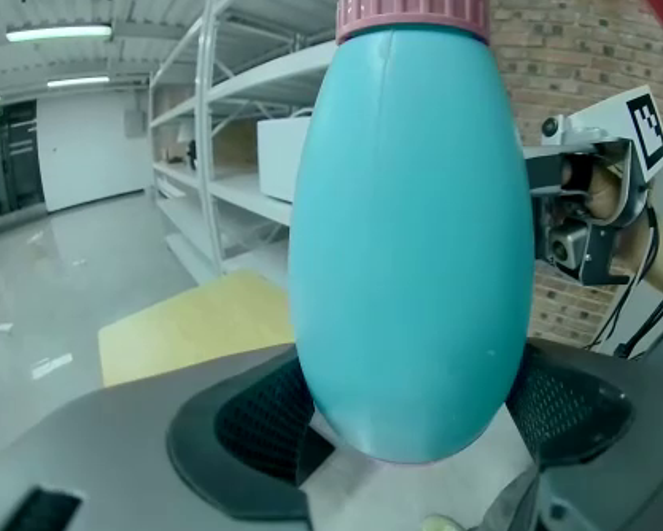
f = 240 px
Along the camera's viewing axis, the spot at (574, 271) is 123 mm out.
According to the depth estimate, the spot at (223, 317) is 772 mm from the camera.
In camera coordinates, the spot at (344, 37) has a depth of 44 mm.
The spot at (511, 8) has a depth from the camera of 428 mm.
